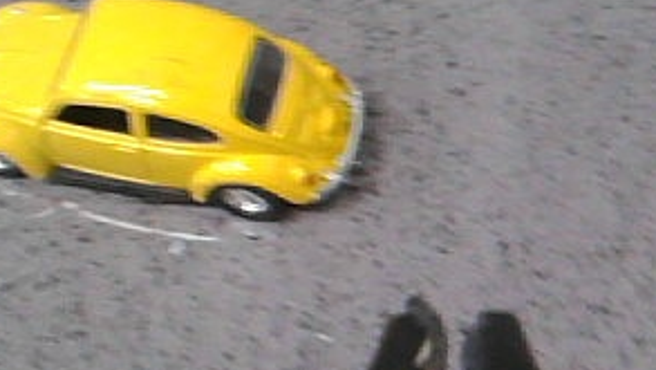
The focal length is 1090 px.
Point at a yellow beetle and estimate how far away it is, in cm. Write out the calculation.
Location: (130, 93)
Edge pixels: (136, 187), (168, 2)
Size in pixels = √((168 - 136)² + (187 - 2)²) = 188 px
Actual size ≈ 4.9 cm
Depth = focal length · actual size / size in pixels = 1090 · 4.9 / 188 = 28.4 cm
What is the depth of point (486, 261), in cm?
28.5
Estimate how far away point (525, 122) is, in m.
0.311
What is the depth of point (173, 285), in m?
0.278
